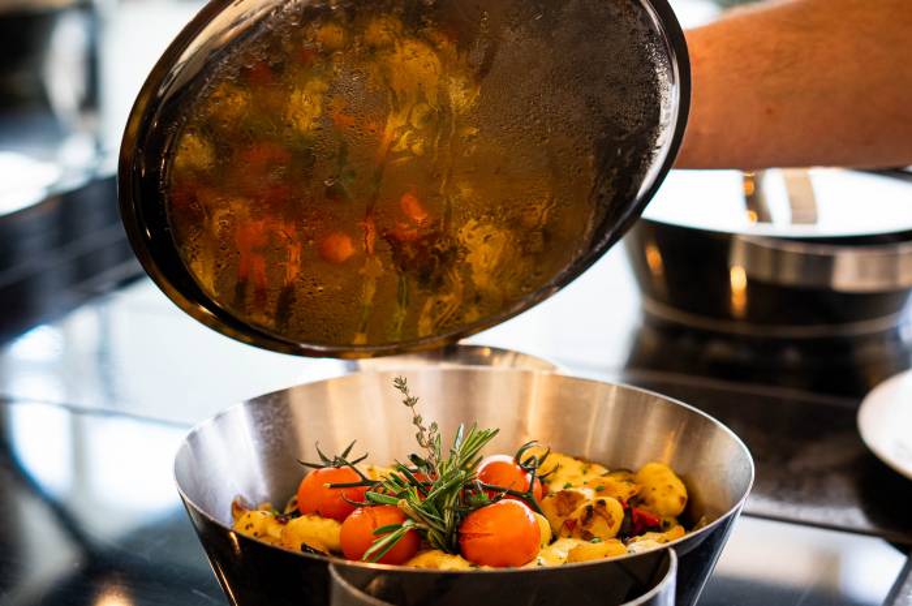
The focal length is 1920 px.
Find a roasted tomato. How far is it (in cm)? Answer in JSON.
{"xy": [500, 534], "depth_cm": 74.5}
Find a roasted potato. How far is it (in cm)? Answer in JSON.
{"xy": [594, 520], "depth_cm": 79.1}
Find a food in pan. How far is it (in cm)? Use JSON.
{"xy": [470, 507], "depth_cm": 76.9}
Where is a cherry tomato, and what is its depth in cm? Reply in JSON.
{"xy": [366, 536], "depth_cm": 76.0}
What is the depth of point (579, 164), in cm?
82.1
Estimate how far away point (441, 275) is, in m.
0.836
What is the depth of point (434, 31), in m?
0.758
